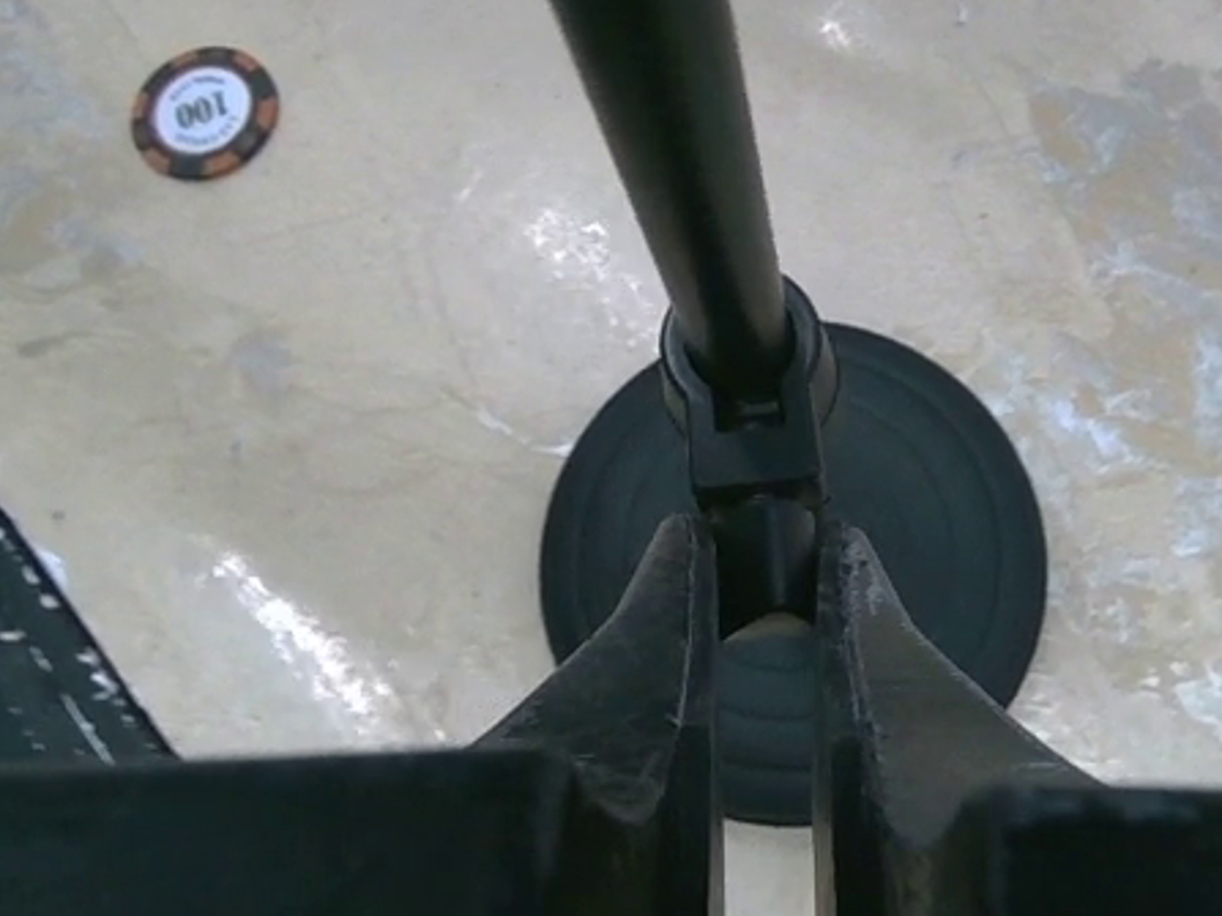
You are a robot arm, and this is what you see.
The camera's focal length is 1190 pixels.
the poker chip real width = 4 cm.
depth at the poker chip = 32 cm.
